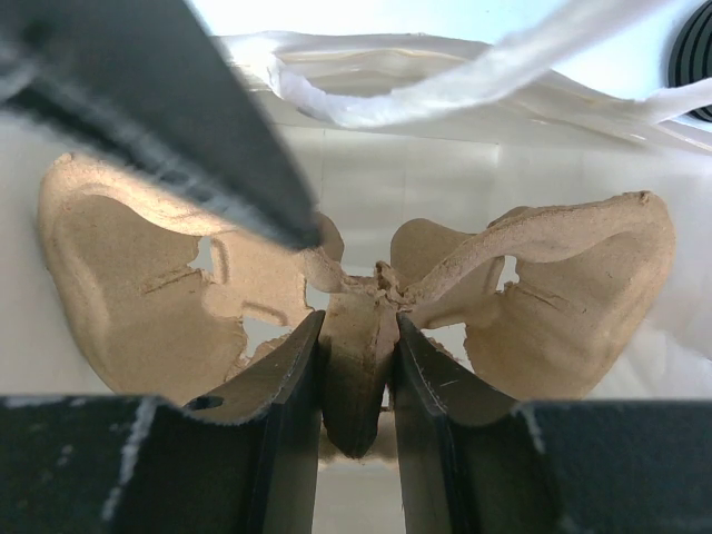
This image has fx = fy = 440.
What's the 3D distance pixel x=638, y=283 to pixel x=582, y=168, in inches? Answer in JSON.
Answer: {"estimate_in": 9.6}
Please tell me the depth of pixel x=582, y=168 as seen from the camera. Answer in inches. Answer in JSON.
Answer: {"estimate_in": 13.5}
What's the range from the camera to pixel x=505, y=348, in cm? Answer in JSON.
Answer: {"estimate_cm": 16.6}
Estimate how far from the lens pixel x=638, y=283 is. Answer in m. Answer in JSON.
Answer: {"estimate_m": 0.132}
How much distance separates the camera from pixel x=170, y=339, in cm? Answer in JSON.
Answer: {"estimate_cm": 16.0}
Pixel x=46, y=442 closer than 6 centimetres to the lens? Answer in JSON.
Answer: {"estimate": true}
